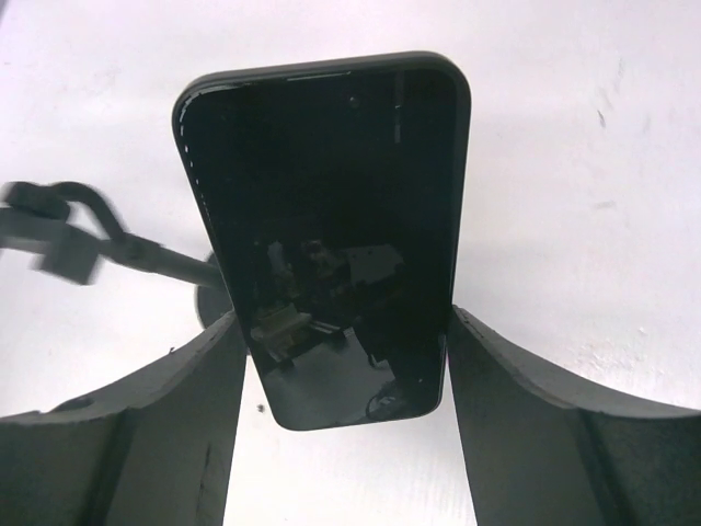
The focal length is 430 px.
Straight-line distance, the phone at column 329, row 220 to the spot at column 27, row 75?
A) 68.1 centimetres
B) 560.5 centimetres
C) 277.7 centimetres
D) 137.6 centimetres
A
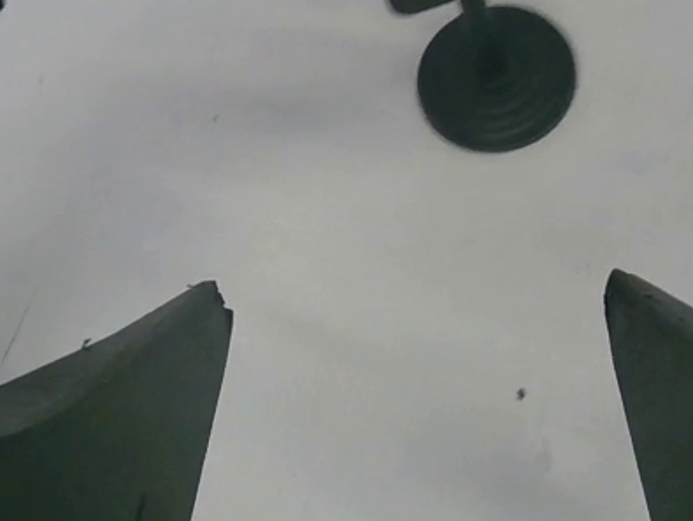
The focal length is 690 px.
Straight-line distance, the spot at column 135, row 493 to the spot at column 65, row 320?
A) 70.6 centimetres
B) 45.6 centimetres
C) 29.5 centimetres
B
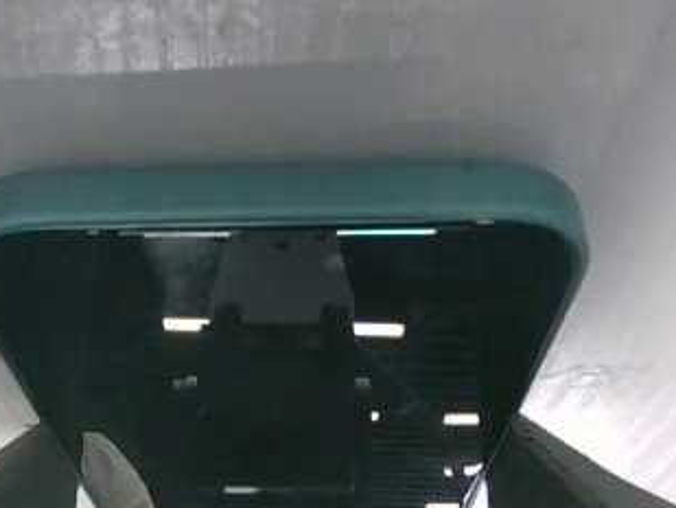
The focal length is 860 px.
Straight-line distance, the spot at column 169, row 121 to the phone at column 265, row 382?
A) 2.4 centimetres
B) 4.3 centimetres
B
